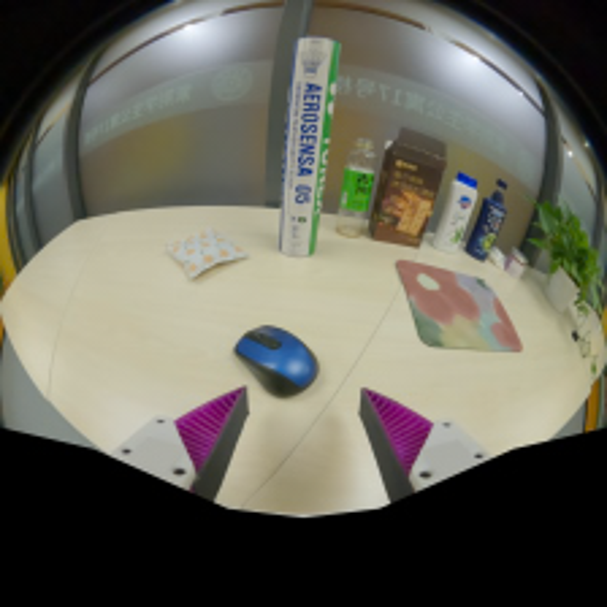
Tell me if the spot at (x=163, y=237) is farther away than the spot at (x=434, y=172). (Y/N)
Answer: Y
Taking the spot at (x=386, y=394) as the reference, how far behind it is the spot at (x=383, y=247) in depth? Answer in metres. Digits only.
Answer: 0.233
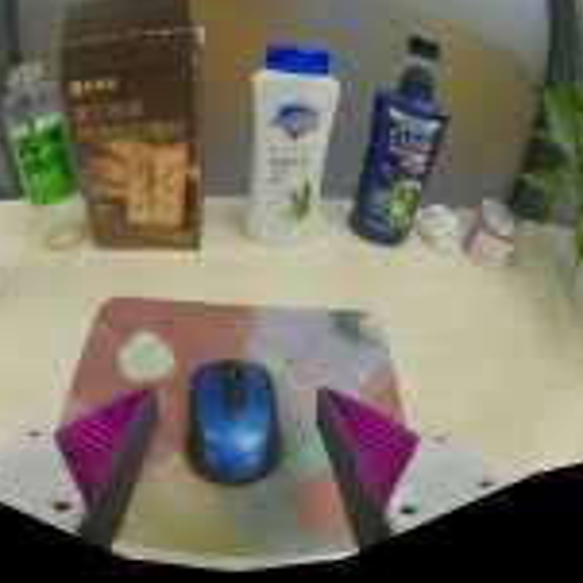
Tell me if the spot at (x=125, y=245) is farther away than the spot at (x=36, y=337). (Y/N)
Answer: Y
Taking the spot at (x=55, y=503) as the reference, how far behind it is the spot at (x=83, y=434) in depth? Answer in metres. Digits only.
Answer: 0.042
